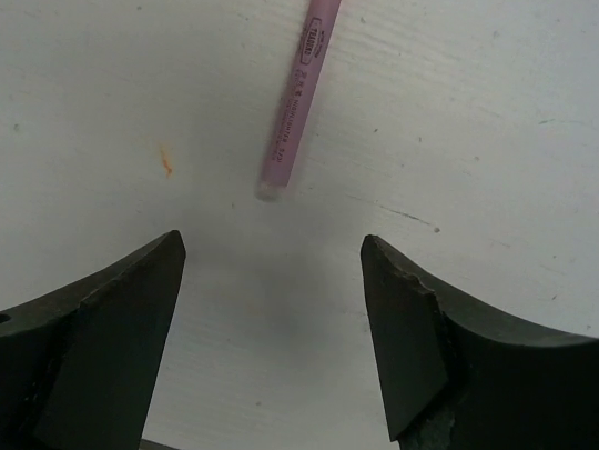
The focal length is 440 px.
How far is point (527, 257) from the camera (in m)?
0.194
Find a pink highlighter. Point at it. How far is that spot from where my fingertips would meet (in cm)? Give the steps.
Where the fingertips would meet: pixel (271, 246), depth: about 14.9 cm
Pink highlighter: pixel (325, 2), depth: about 16.1 cm
Ahead = object depth - fingertip depth = 16.1 - 14.9 = 1.2 cm
Right of the fingertips: about 2.0 cm
Down from the fingertips: about -8.9 cm
Total distance = sqrt(ahead^2 + right^2 + down^2) = sqrt(1.2^2 + 2.0^2 + (-8.9)^2) = 9.2 cm
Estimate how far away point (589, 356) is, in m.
0.043
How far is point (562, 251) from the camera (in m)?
0.194
